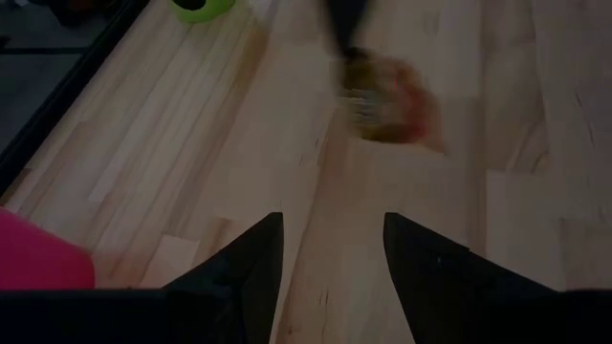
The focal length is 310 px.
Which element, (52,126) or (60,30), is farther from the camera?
(60,30)

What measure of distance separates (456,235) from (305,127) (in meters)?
0.17

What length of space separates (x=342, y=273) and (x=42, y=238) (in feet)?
0.83

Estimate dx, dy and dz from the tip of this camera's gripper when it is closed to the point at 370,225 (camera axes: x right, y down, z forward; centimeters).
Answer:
(4.2, 2.3, 14.7)

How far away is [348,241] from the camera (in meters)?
0.26

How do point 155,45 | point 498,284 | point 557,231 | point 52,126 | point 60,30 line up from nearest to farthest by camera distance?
point 498,284, point 557,231, point 52,126, point 155,45, point 60,30

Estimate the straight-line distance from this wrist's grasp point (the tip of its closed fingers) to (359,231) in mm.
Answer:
153

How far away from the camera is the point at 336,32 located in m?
0.17

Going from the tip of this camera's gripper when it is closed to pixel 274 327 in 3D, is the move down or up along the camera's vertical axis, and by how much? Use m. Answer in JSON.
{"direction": "down", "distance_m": 0.097}

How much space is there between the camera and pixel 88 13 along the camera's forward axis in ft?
7.92

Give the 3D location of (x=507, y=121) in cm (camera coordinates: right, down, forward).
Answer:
(17.9, -4.8, 27.6)

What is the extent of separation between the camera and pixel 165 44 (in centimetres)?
46.4

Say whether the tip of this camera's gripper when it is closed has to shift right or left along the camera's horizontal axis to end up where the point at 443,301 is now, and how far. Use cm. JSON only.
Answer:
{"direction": "right", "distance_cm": 2.0}

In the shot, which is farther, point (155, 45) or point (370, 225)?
point (155, 45)

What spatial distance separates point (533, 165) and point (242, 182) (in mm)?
256

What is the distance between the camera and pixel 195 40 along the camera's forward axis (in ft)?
1.48

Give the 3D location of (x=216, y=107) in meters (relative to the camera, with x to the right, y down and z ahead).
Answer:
(-0.109, -0.080, 0.370)

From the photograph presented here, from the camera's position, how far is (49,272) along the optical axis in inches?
9.86

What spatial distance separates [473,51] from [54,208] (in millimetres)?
495

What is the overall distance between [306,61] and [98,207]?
28.7 centimetres

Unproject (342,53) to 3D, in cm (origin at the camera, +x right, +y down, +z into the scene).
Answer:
(1.9, -6.6, 16.8)

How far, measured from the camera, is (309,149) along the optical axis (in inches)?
12.16

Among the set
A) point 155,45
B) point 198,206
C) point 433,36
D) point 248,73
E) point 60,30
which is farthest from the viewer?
point 60,30

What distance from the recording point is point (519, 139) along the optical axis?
265 mm

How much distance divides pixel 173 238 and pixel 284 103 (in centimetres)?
18.2

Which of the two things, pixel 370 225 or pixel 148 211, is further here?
pixel 148 211

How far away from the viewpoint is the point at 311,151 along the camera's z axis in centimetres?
30.7
